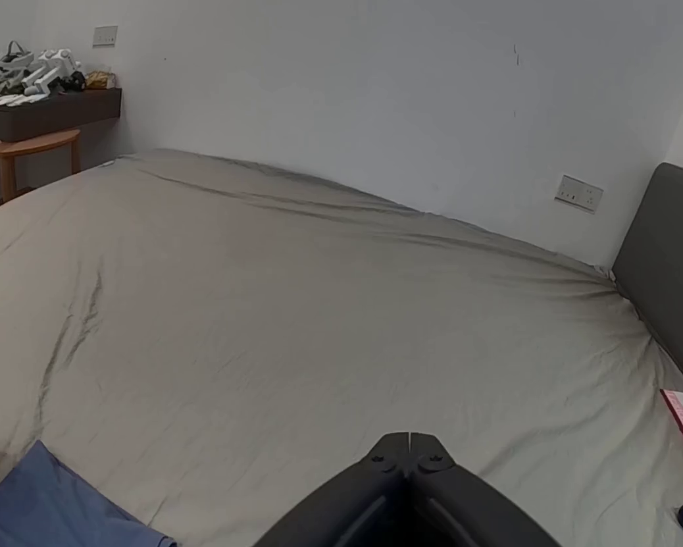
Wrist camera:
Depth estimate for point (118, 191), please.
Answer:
104.5 centimeters
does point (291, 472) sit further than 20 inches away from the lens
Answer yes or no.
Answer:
No
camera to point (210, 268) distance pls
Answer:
77.6 centimeters
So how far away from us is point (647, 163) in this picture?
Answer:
103.2 centimeters
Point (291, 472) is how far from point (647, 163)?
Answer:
150.1 centimeters
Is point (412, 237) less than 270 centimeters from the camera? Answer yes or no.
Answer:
Yes
